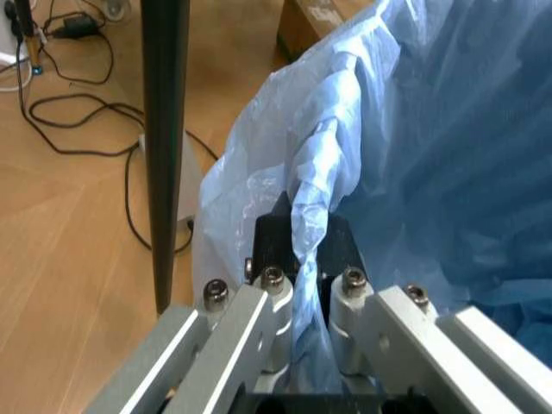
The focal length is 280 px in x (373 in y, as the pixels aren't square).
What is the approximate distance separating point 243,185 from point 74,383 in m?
0.619

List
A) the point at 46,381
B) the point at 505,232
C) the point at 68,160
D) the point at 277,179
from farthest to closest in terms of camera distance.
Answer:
the point at 68,160
the point at 46,381
the point at 505,232
the point at 277,179

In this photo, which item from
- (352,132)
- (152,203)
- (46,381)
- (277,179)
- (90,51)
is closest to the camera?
(352,132)

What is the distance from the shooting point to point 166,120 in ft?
1.081

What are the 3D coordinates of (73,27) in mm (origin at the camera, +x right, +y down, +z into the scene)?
(-689, -468, 951)

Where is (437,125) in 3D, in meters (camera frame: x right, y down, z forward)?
(0.102, -0.039, 0.175)

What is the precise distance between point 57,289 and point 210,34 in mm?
935

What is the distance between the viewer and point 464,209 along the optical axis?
0.637 ft

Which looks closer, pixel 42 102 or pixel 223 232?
pixel 223 232

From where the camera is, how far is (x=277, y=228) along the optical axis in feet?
0.355

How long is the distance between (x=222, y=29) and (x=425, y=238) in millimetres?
1248

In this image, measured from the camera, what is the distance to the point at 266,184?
0.140m

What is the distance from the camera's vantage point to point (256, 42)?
1.270 m

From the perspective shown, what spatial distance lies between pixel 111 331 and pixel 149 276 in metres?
0.119

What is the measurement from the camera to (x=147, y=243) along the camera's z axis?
2.353 ft

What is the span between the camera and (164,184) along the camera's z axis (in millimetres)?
378

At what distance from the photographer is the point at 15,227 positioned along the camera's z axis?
25.40 inches

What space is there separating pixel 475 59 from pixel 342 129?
10.5 cm

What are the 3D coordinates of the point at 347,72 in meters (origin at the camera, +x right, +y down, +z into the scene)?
(0.029, -0.040, 0.110)

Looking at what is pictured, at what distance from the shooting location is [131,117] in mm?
879

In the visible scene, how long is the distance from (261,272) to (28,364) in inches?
27.20

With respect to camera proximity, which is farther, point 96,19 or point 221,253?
point 96,19

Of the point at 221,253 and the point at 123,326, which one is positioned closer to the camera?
the point at 221,253
